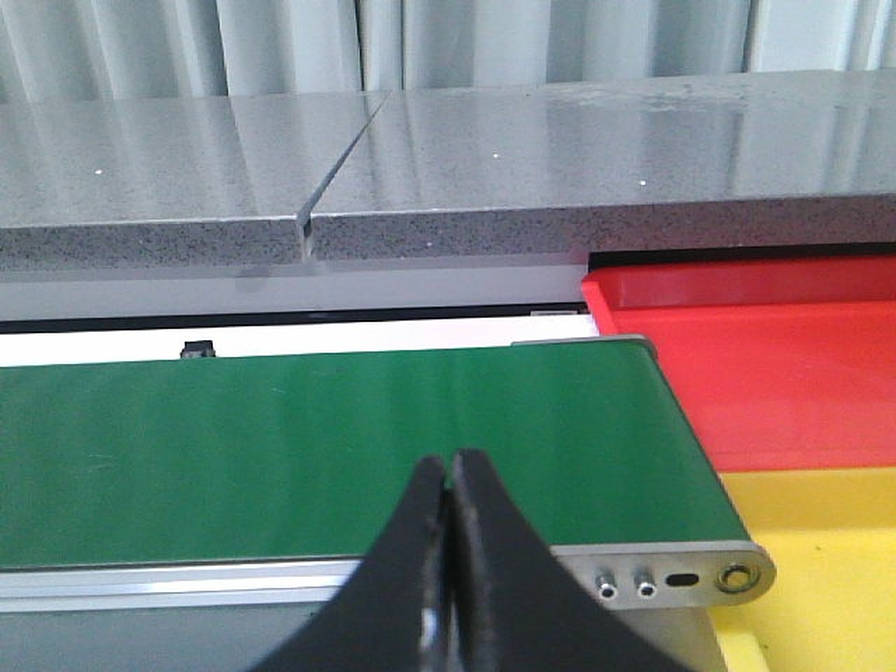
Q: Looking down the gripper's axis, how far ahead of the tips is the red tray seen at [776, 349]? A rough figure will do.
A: Roughly 362 mm.
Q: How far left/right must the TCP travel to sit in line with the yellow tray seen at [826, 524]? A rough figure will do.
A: Right 182 mm.
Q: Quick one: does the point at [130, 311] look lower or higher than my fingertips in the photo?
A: Higher.
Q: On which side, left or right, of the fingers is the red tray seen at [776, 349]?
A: Right.
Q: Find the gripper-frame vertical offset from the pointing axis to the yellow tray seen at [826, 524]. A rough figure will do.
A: Down 141 mm.
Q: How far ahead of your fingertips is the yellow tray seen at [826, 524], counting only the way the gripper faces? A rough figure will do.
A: Roughly 186 mm.
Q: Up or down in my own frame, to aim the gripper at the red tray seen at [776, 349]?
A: Down.
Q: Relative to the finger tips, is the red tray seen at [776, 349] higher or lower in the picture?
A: Higher.
